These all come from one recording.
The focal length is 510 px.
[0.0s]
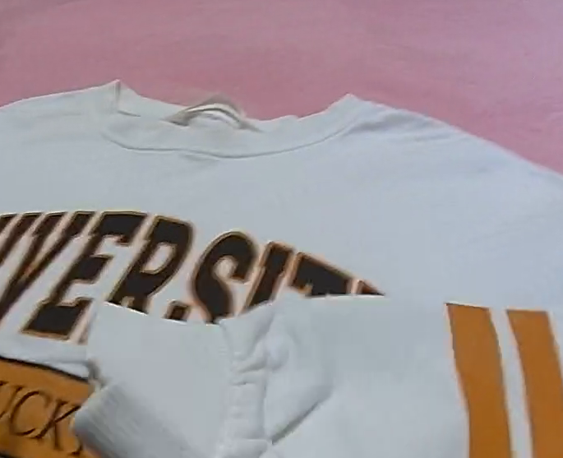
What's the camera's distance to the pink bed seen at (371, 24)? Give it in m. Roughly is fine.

approximately 0.49 m

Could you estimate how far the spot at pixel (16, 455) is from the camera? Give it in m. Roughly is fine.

approximately 0.15 m

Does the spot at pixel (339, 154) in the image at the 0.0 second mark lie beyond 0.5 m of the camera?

no

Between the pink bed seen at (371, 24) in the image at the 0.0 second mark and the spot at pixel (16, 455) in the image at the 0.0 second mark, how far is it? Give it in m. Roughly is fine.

approximately 0.49 m

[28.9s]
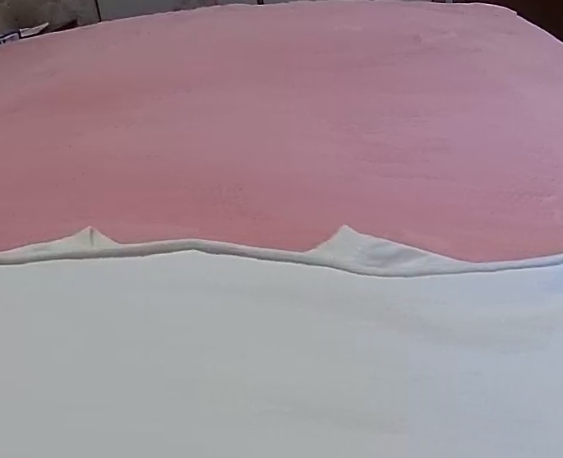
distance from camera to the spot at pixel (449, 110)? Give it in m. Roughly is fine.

approximately 0.51 m

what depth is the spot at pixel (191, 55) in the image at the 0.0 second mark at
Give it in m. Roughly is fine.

approximately 0.43 m

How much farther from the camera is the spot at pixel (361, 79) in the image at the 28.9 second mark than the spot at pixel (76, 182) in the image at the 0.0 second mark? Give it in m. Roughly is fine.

0.34 m

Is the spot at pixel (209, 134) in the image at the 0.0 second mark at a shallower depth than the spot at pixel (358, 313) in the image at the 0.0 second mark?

no

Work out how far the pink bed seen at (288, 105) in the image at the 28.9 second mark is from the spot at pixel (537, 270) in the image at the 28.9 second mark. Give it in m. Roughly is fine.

approximately 0.33 m

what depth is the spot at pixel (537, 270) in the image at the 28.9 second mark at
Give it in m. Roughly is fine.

approximately 0.27 m

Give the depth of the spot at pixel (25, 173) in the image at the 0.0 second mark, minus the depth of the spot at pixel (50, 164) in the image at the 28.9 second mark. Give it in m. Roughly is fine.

-0.19 m

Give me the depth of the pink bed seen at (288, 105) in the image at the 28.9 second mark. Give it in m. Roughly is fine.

approximately 0.53 m

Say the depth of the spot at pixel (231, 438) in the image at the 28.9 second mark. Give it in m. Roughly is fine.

approximately 0.19 m

